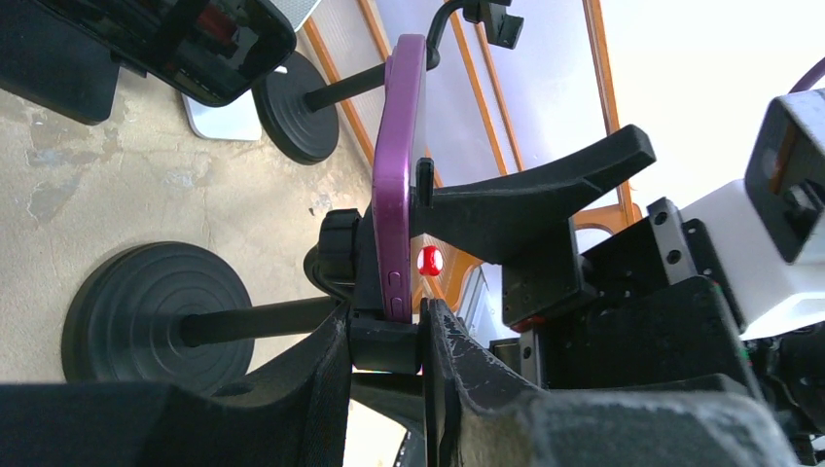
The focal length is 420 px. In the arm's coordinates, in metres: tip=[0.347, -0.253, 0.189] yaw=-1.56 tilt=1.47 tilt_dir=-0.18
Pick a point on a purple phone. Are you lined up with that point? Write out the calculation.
Purple phone: at (399, 145)
Where the gripper would land if lowered vertically: (117, 360)
Offset right in the image ≈ -0.058 m (measured in the arm's xy plane; from this camera angle, the point appears right of the landing spot)
Offset up in the image ≈ 0.015 m
Image right, in the arm's axes = (cos(yaw), sin(yaw)) = (cos(-1.56), sin(-1.56)) = (0.011, -1.000)
Image up, in the arm's axes = (-sin(yaw), cos(yaw)) = (1.000, 0.011)
Move = offset right · image right + offset up · image up = -0.058 · (0.011, -1.000) + 0.015 · (1.000, 0.011) = (0.014, 0.058) m
Goal = tip + move = (0.347, -0.253) + (0.014, 0.058) = (0.361, -0.195) m
Length of the move = √(0.014² + 0.058²) = 0.060 m
Lined up (within 0.02 m)? 0.060 ≥ 0.02, so no
